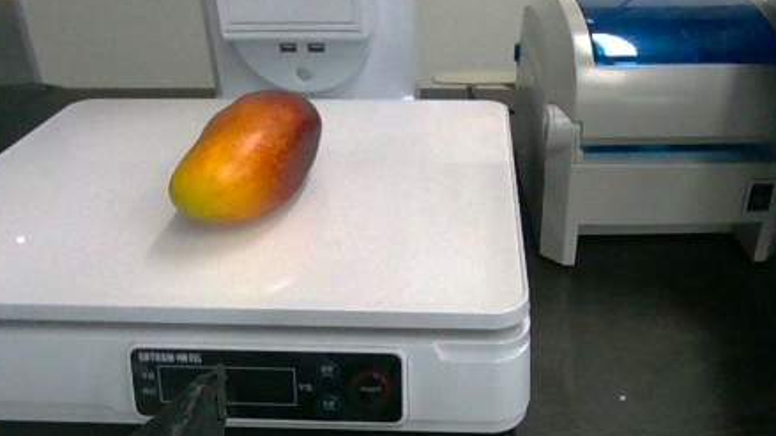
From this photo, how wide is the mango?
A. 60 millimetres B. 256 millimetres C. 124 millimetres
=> A
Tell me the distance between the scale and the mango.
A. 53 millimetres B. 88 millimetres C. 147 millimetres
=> B
